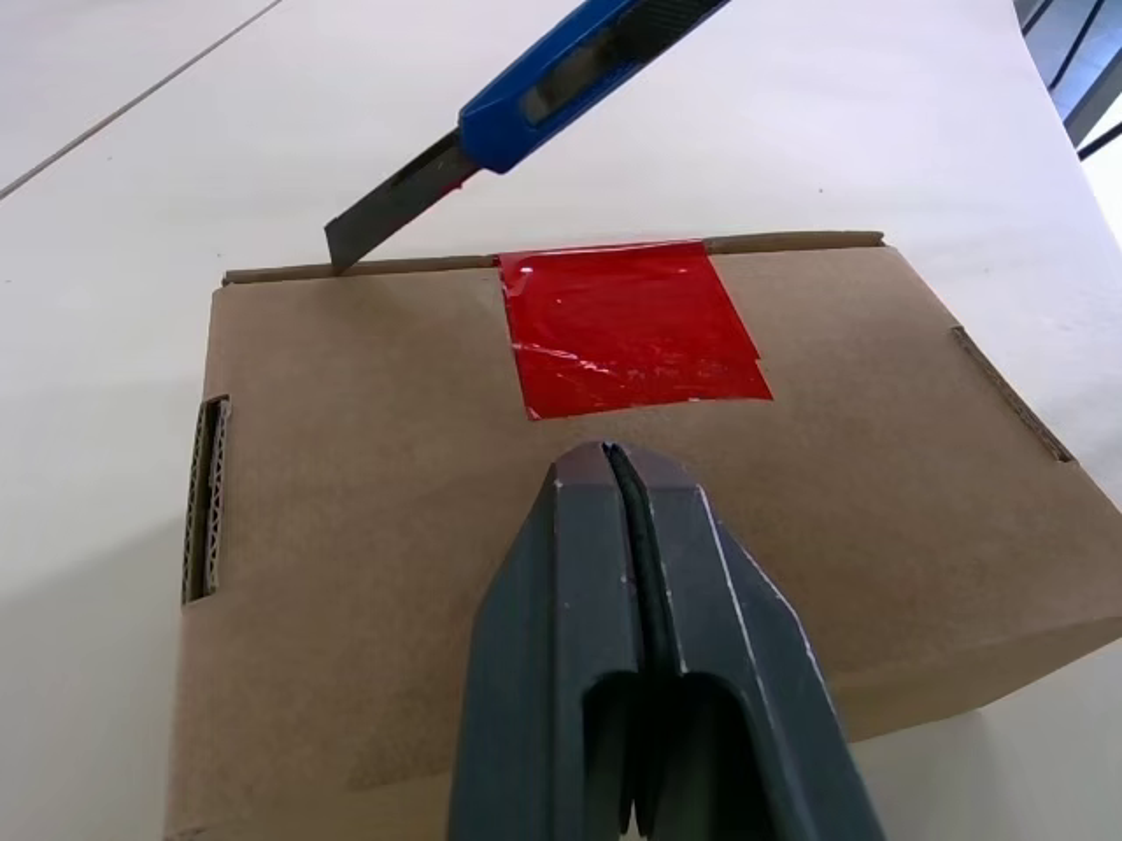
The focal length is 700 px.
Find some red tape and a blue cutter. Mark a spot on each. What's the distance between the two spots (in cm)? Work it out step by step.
Red tape: at (628, 325), depth ≈ 13.2 cm
Blue cutter: at (609, 39), depth ≈ 11.5 cm
Gap in the image plane ≈ 4.6 cm
Depth gap = 13.2 − 11.5 = 1.7 cm
Distance = √(gap in the image plane² + depth gap²) = √(4.6² + 1.7²) = 4.9 cm
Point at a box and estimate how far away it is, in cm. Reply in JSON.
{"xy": [937, 538], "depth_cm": 10.7}
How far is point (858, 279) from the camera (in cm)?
15.1
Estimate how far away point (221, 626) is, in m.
0.089
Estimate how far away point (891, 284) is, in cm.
15.2
